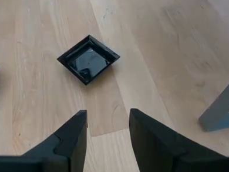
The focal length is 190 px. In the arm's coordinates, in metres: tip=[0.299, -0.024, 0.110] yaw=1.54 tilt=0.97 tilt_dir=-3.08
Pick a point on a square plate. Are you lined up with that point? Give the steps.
Square plate: at (87, 59)
Going straight down, the gripper lands at: (113, 162)
Error right in the picture ≈ -0.026 m
Error up in the picture ≈ 0.137 m
Picture right, in the arm's axes = (cos(yaw), sin(yaw)) = (cos(1.54), sin(1.54)) = (0.031, 1.000)
Picture up, in the arm's axes = (-sin(yaw), cos(yaw)) = (-1.000, 0.031)
Move = error right × picture right + error up × picture up = -0.026 × (0.031, 1.000) + 0.137 × (-1.000, 0.031) = (-0.138, -0.022) m
Goal = tip + move = (0.299, -0.024) + (-0.138, -0.022) = (0.161, -0.046) m
Distance to move = √((-0.138)² + (-0.022)²) = 0.140 m
Lined up (within 0.02 m)? 0.140 ≥ 0.02, so no
